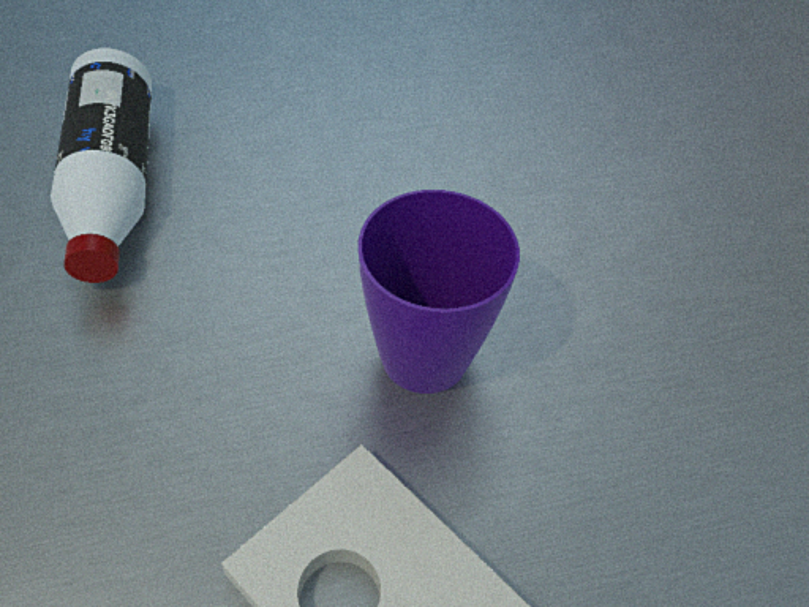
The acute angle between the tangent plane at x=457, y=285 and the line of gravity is 10°.
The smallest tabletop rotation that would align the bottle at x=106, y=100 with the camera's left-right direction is 81°.
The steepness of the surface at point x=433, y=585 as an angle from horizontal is 0°.
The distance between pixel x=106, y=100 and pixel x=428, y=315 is 0.287 meters.
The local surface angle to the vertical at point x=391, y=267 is 9°.
